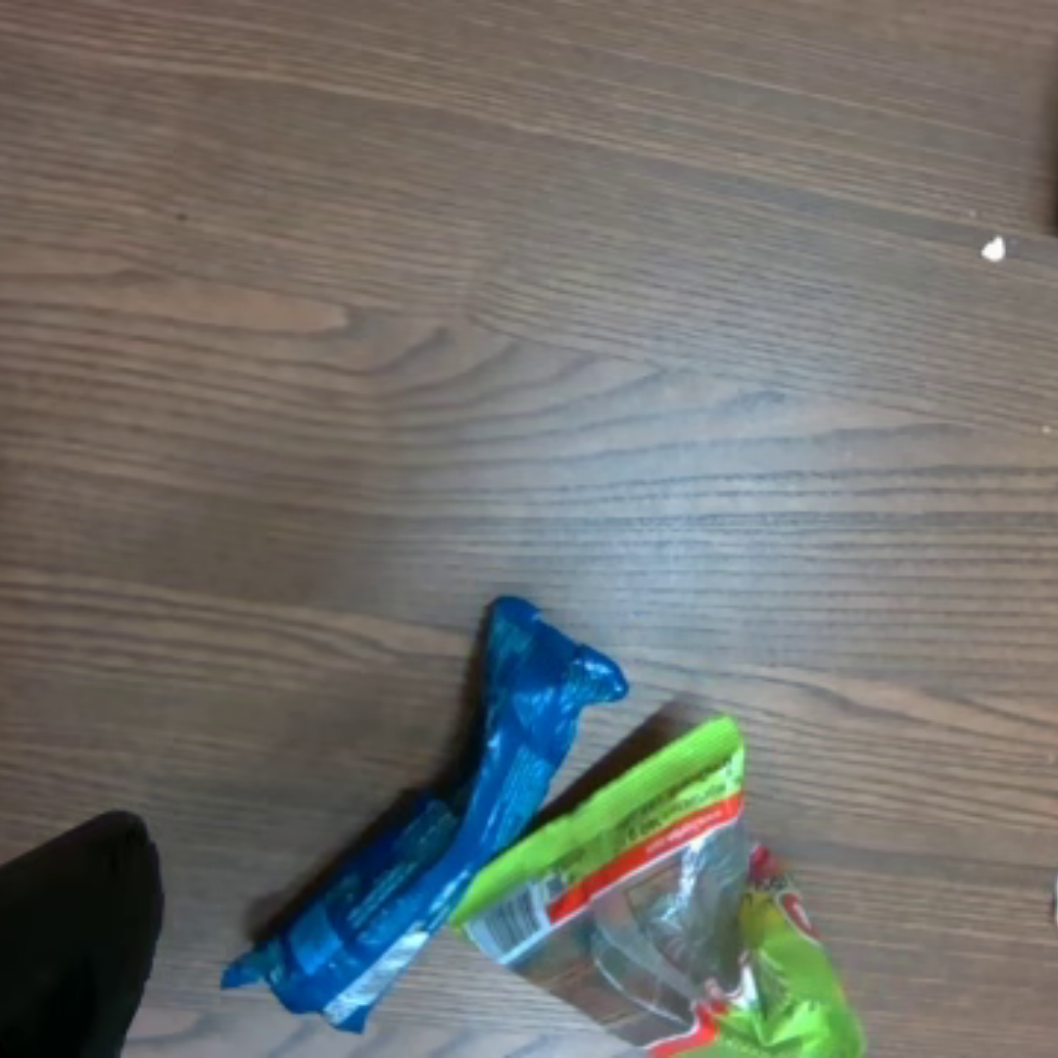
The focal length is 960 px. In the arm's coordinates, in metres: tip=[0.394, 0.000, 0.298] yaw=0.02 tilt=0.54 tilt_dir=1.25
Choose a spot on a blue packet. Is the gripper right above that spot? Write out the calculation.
Blue packet: at (339, 950)
Spot straight below the gripper: (507, 653)
Gap right in the picture ~ -0.059 m
Gap up in the picture ~ -0.105 m
Picture right, in the arm's axes = (cos(yaw), sin(yaw)) = (cos(0.02), sin(0.02)) = (1.000, 0.020)
Picture up, in the arm's axes = (-sin(yaw), cos(yaw)) = (-0.020, 1.000)
Move = gap right * picture right + gap up * picture up = -0.059 * (1.000, 0.020) + (-0.105) * (-0.020, 1.000) = (-0.057, -0.106) m
Goal = tip + move = (0.394, 0.000) + (-0.057, -0.106) = (0.337, -0.106) m
Length of the move = sqrt((-0.057)**2 + (-0.106)**2) = 0.120 m
Lined up (within 0.02 m)? 0.120 >= 0.02, so no
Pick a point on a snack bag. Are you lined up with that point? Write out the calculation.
Snack bag: at (633, 909)
Spot straight below the gripper: (507, 653)
Gap right in the picture ~ 0.045 m
Gap up in the picture ~ -0.091 m
Picture right, in the arm's axes = (cos(yaw), sin(yaw)) = (cos(0.02), sin(0.02)) = (1.000, 0.020)
Picture up, in the arm's axes = (-sin(yaw), cos(yaw)) = (-0.020, 1.000)
Move = gap right * picture right + gap up * picture up = 0.045 * (1.000, 0.020) + (-0.091) * (-0.020, 1.000) = (0.047, -0.090) m
Goal = tip + move = (0.394, 0.000) + (0.047, -0.090) = (0.441, -0.090) m
Length of the move = sqrt(0.047**2 + (-0.090)**2) = 0.102 m
Lined up (within 0.02 m)? 0.102 >= 0.02, so no
